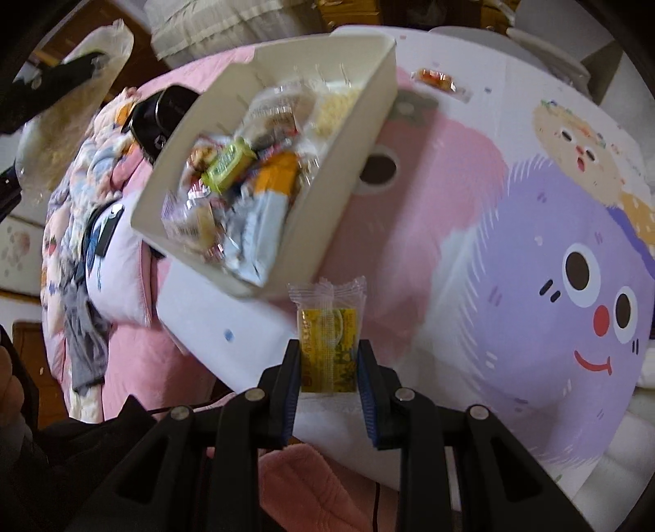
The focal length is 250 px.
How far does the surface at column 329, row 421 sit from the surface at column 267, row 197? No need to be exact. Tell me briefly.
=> It comes to 22 cm.
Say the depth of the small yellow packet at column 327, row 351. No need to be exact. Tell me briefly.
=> 12 cm from the camera.
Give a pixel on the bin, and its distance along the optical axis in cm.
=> column 339, row 172, 19 cm
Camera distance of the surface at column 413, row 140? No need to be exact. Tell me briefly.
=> Around 23 cm.
